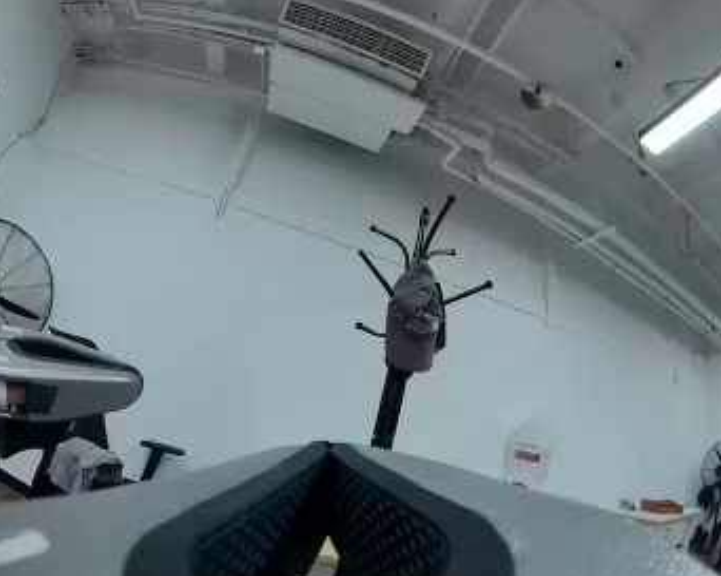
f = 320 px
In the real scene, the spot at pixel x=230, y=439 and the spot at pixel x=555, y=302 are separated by 258 cm, point to point.
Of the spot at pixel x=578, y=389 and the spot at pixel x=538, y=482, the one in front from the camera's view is the spot at pixel x=538, y=482.
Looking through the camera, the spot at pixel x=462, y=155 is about 207 cm away.
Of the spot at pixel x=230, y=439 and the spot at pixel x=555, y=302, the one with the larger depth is the spot at pixel x=555, y=302.
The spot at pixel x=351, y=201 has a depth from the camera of 214 cm.
